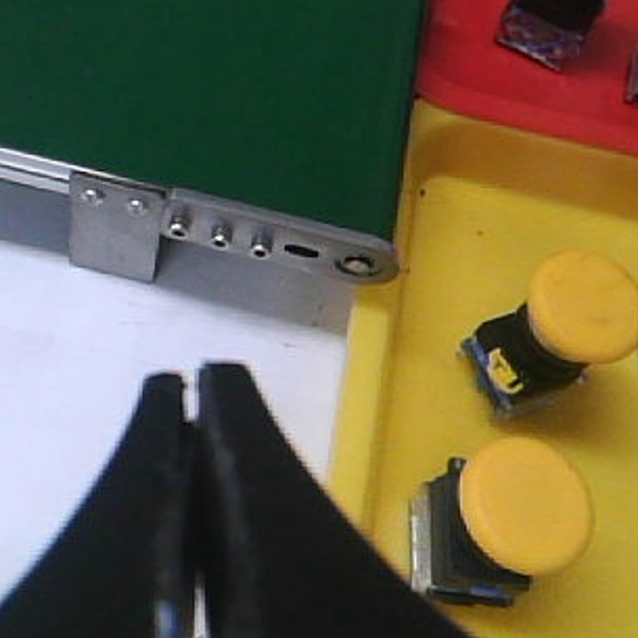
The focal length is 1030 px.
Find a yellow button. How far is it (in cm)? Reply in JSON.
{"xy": [526, 511], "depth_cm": 29.0}
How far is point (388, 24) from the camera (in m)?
0.39
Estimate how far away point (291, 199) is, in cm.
34.4
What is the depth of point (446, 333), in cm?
39.8
